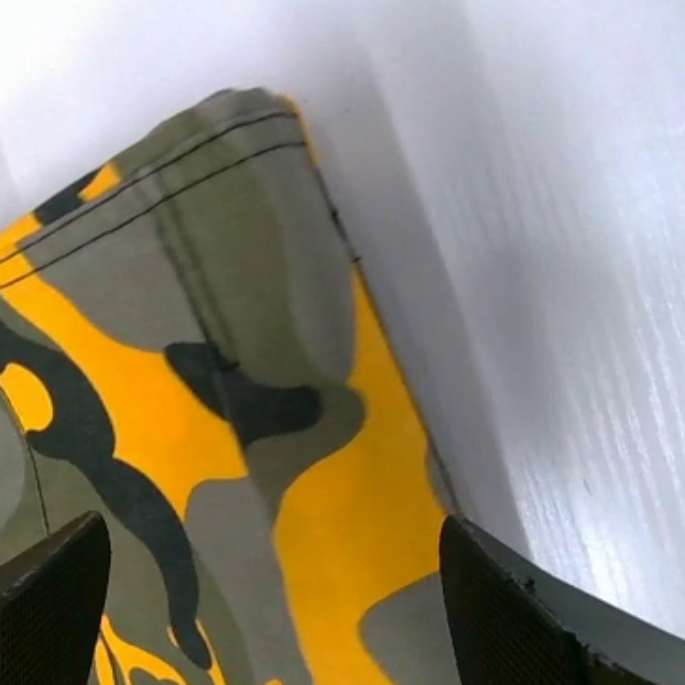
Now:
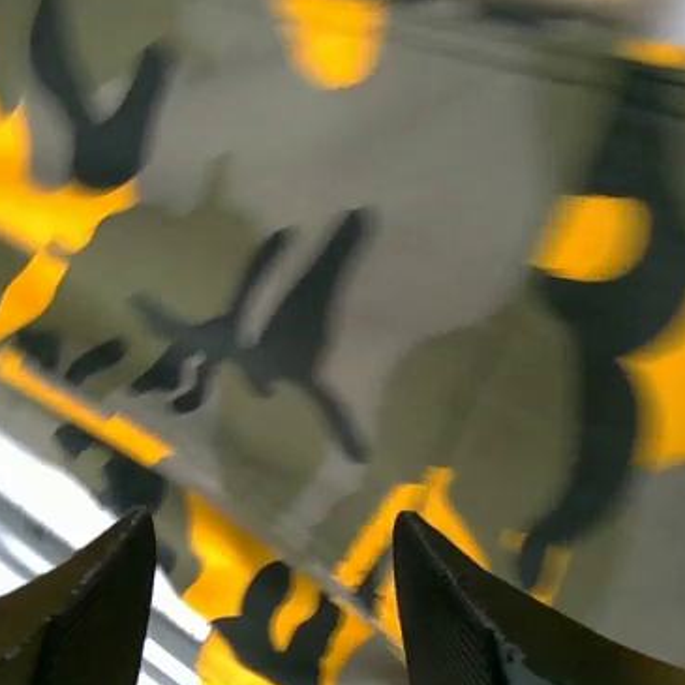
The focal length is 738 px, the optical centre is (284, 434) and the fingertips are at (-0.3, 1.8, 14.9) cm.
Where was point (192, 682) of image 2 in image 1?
out of view
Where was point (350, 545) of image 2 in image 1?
out of view
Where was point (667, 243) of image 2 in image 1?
[54, 369]
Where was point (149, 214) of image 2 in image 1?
out of view
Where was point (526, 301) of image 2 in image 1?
[38, 458]
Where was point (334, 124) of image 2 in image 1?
out of view
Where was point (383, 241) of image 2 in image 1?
out of view
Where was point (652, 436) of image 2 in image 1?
[164, 495]
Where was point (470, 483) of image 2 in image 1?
[119, 613]
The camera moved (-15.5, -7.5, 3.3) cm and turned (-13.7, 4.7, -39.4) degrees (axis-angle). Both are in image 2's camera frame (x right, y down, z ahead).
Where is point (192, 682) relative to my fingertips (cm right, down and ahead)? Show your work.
In image 1: out of view, so can't triangulate
Depth by eye: about 33.9 cm
Right of the camera = (x - centre x) * depth / focal length = (192 - 284) * 33.9 / 738 = -4.2 cm
Down from the camera = (y - centre y) * depth / focal length = (682 - 434) * 33.9 / 738 = 11.4 cm
From the fingertips = (right, down, depth) - fingertips = (-4.2, 11.4, 33.9) - (-0.3, 1.8, 14.9) = (-3.9, 9.6, 19.0) cm
Between the fingers? no
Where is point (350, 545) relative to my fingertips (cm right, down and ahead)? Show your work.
In image 1: out of view, so can't triangulate
Depth by eye: about 26.1 cm
Right of the camera = (x - centre x) * depth / focal length = (350 - 284) * 26.1 / 738 = 2.3 cm
Down from the camera = (y - centre y) * depth / focal length = (545 - 434) * 26.1 / 738 = 3.9 cm
From the fingertips = (right, down, depth) - fingertips = (2.3, 3.9, 26.1) - (-0.3, 1.8, 14.9) = (2.6, 2.1, 11.2) cm
Between the fingers? no
